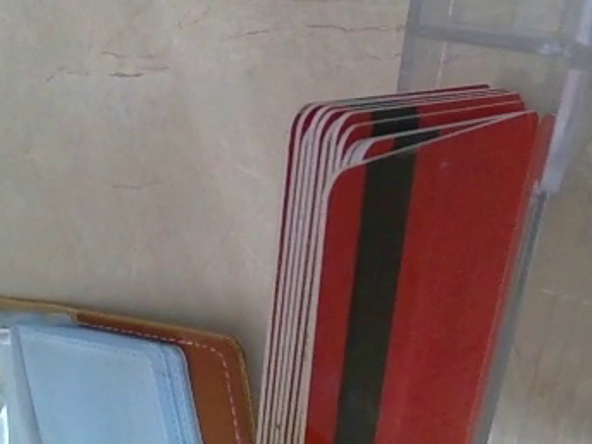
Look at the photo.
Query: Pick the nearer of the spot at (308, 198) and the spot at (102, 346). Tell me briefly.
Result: The nearer one is the spot at (308, 198).
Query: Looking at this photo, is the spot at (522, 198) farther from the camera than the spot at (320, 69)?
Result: No
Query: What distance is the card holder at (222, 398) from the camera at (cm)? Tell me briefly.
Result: The camera is 15 cm from the card holder at (222, 398).
